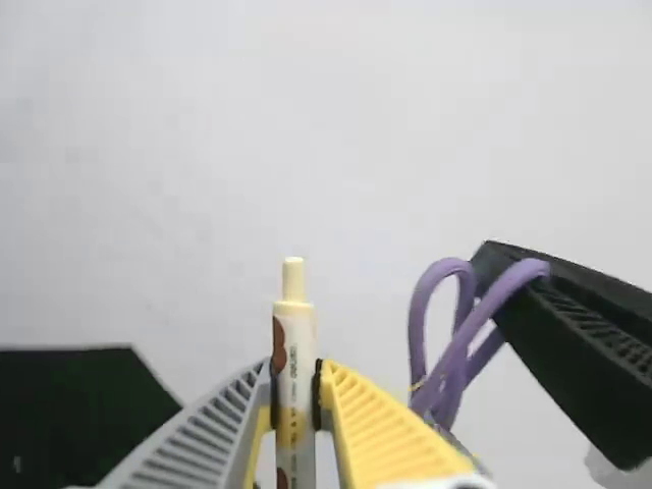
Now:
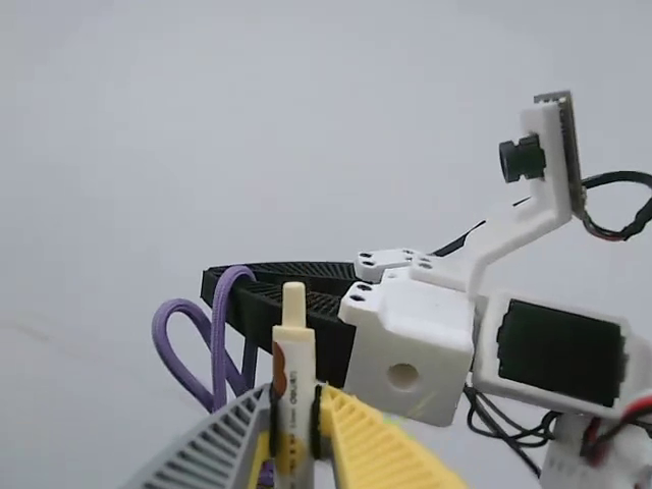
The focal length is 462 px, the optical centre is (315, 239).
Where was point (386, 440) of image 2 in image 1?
on the gripper
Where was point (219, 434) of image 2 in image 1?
on the gripper
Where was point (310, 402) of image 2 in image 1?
on the gripper
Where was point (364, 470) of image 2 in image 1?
on the gripper
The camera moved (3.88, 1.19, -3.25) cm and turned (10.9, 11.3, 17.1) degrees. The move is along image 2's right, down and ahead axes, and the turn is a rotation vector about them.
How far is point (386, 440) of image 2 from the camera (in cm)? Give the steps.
In image 1: it moves with the camera, so can't triangulate
Estimated depth ≈ 9.4 cm
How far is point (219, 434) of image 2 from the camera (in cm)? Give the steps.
In image 1: it moves with the camera, so can't triangulate
Estimated depth ≈ 9.7 cm
